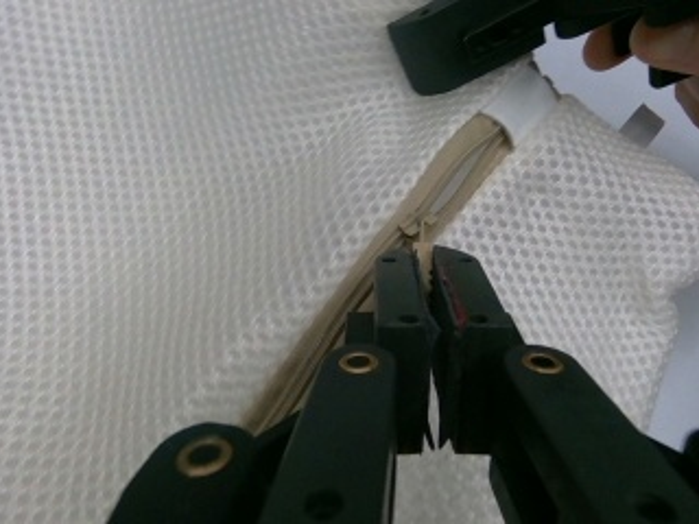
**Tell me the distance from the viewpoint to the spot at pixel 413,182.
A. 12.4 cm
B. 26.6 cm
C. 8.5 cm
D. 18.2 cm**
A

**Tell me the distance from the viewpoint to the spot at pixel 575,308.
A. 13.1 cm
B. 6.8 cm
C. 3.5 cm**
A

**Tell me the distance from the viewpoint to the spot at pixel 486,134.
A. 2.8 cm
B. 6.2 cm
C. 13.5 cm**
C

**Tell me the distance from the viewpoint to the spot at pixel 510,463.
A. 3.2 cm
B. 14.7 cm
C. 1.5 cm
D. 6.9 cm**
D

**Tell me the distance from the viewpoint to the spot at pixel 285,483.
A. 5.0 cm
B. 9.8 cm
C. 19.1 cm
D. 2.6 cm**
A

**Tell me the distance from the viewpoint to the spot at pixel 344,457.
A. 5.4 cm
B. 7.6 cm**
A

